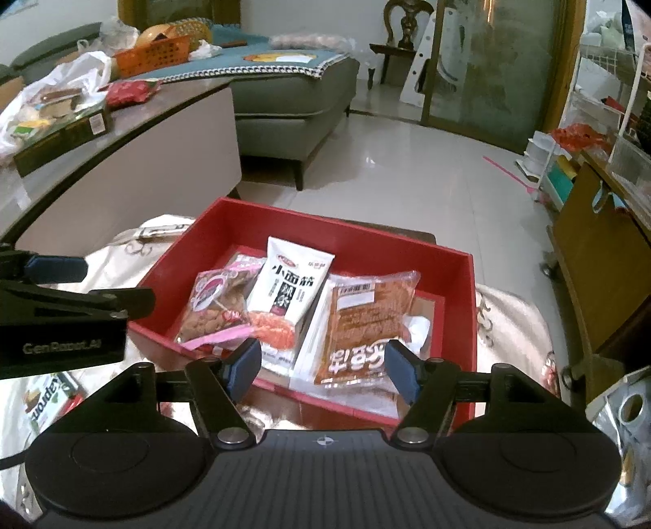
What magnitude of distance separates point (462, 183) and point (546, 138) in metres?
0.596

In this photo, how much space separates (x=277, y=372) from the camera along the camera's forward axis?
244 mm

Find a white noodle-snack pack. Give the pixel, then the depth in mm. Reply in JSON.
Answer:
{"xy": [289, 285], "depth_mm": 296}

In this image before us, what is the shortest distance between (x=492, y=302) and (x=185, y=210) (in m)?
0.591

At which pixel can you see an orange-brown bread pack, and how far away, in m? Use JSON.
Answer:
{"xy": [366, 321], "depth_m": 0.234}

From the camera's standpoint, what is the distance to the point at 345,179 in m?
1.031

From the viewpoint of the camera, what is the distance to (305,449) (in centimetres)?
5.2

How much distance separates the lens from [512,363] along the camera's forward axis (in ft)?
0.882

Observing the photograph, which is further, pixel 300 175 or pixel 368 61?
pixel 368 61

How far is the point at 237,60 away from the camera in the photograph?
0.696m

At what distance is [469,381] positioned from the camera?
0.081 m

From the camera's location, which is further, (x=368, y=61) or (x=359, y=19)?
(x=359, y=19)

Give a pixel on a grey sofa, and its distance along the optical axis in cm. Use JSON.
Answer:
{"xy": [285, 97], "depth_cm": 69.3}

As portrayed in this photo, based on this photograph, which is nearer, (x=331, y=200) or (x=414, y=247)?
(x=414, y=247)

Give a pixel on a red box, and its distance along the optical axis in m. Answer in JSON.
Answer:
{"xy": [326, 232], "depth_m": 0.313}

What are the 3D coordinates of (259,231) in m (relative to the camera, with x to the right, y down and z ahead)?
(-0.075, -0.051, 0.339)

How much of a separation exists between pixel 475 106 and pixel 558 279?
1187 millimetres

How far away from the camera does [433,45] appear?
1.194 meters

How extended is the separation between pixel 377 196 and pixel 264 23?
8.841 feet

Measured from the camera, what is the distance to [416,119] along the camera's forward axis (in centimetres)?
158.5

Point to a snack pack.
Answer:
[49, 394]

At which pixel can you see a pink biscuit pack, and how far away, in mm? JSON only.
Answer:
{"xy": [216, 305], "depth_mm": 245}

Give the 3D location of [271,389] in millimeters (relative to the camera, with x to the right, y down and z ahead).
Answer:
(-34, 72, 181)
